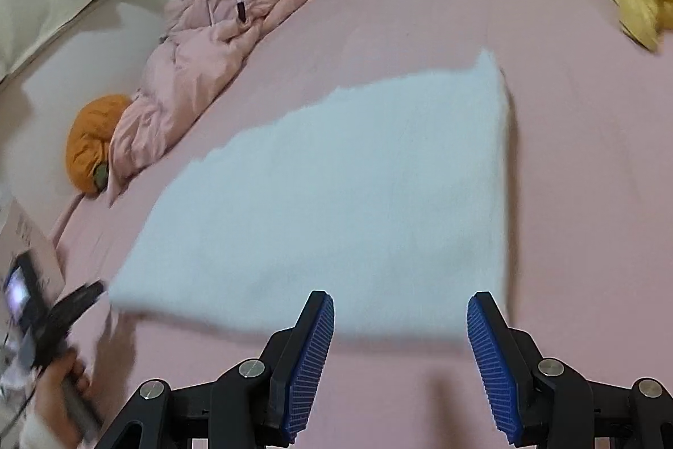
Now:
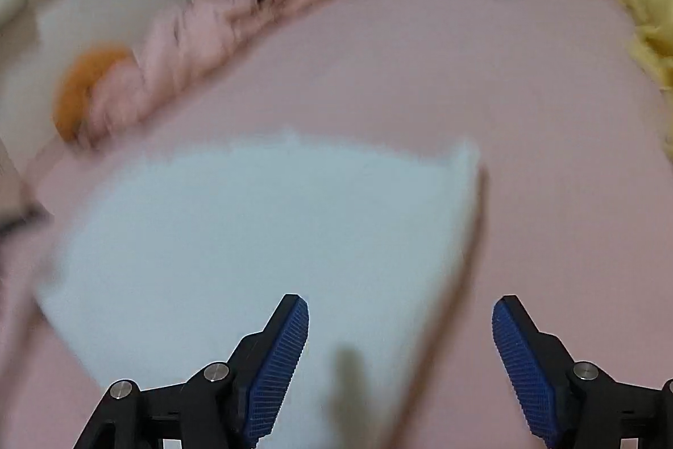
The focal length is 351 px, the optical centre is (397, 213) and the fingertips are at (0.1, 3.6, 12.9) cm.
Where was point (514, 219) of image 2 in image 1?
[531, 97]
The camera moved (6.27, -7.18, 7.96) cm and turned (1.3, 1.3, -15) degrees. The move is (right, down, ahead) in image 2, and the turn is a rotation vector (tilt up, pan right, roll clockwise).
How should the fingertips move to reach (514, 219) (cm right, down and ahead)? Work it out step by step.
In image 1: (531, 97)
Lens distortion: too large to triangulate
Depth by eye ≈ 21.1 cm
Right of the camera ≈ 7.3 cm
Down from the camera ≈ 0.4 cm
Offset = (right, down, depth) - fingertips = (7.3, 0.4, 21.1) - (0.1, 3.6, 12.9) = (7.2, -3.2, 8.2) cm
Is that point where the fingertips would close? no
